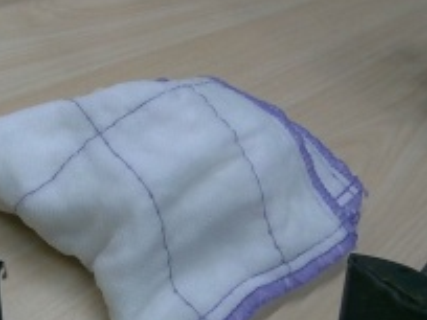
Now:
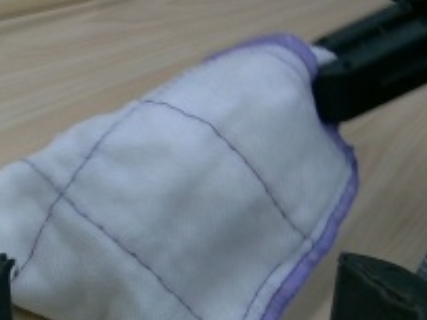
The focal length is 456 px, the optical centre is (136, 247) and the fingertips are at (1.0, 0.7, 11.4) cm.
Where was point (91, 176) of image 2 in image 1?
[131, 126]
